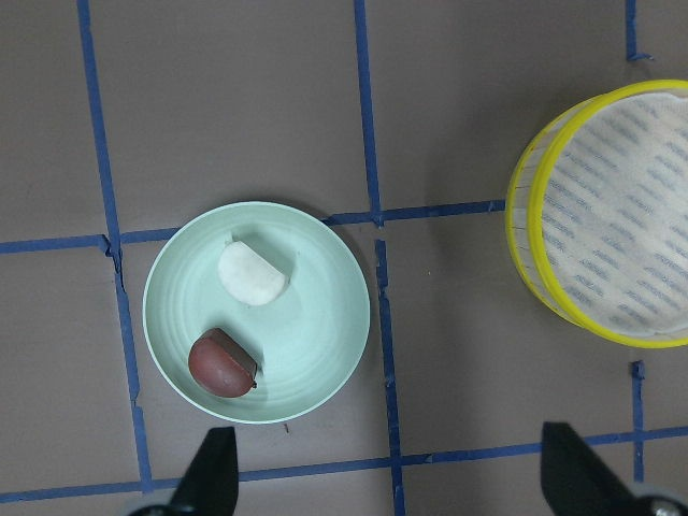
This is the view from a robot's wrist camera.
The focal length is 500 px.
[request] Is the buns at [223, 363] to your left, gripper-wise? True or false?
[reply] true
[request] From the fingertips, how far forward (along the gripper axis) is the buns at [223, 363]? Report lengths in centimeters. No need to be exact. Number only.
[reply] 27
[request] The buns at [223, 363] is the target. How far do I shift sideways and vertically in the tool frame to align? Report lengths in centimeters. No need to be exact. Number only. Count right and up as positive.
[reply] -12, -6
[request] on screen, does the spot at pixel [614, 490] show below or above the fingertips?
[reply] below
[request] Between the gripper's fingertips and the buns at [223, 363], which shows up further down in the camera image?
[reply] the gripper's fingertips
